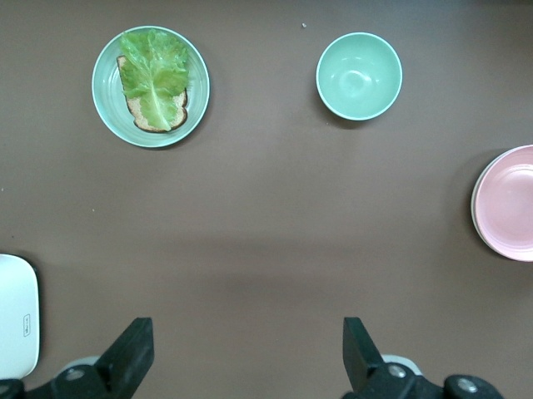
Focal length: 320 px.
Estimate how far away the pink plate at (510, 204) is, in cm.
54.4
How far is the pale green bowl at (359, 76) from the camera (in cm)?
51.0
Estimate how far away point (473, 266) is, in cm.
57.4
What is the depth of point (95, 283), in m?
0.596
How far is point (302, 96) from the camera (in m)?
0.557
